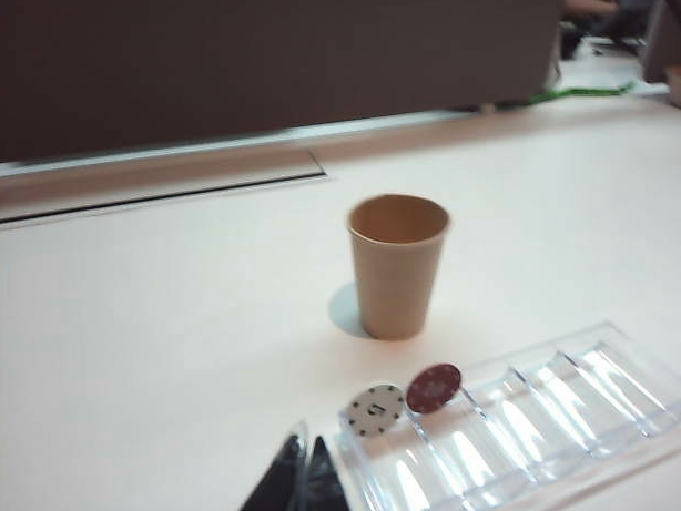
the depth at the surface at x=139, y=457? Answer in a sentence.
The camera is separated from the surface at x=139, y=457 by 296 mm.

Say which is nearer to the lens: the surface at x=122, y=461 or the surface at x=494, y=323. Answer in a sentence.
Between the surface at x=122, y=461 and the surface at x=494, y=323, the lens is nearest to the surface at x=122, y=461.

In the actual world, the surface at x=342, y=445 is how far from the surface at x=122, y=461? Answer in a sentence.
The distance of the surface at x=342, y=445 from the surface at x=122, y=461 is about 126 mm.

